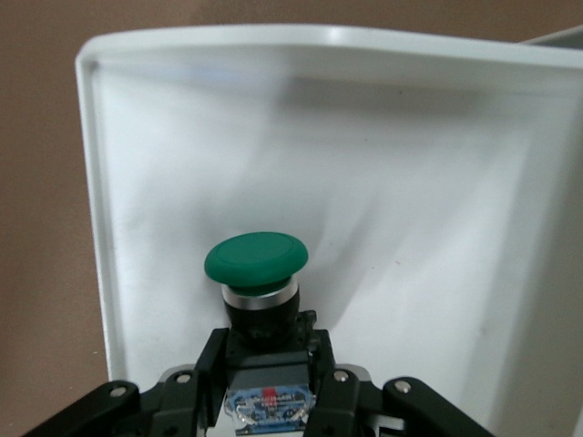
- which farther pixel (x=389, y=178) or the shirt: not in the image
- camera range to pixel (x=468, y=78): 14.9 cm
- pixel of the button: (x=256, y=259)
